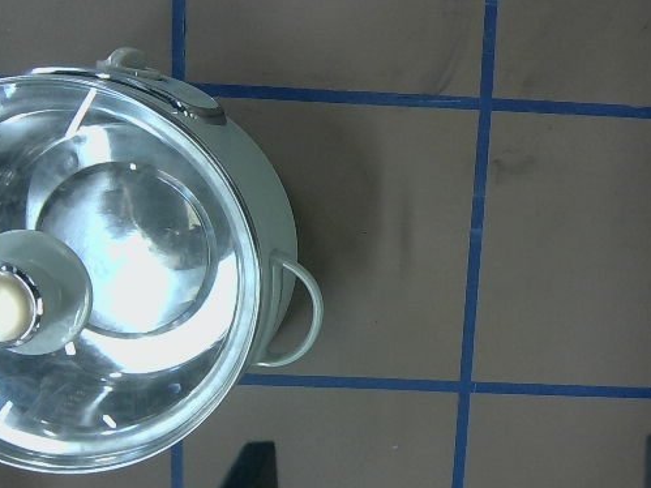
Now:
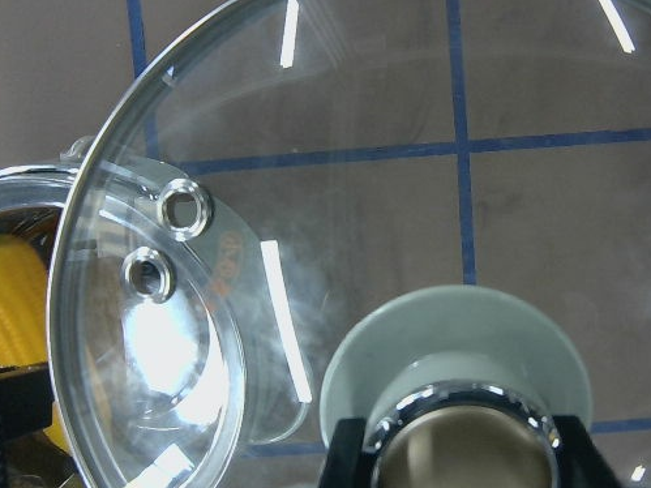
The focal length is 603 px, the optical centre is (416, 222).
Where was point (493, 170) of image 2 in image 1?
[512, 130]
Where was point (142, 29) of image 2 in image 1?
out of view
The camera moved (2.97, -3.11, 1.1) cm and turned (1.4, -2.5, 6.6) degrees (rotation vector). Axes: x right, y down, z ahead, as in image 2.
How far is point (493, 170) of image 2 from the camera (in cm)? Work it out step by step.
Same point in image 1: (512, 130)
Lens distortion: small
Without the rotation = (512, 130) rotated by (-1.4, 2.5, -6.6) degrees = (528, 132)
Parallax in y = 132 - 170 = -38 px
Pixels from centre = 132 - 222 = -90 px
Depth = (focal length * move down - pixels from centre * move ahead) / parallax = (603 * (-3.11) - (-90) * 1.1) / (-38) = (-1875.33 - (-99)) / (-38) = -1776.33 / (-38) = 46.7 cm
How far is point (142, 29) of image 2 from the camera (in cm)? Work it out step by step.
Same point in image 1: out of view, so can't triangulate
Estimated depth ≈ 46.0 cm
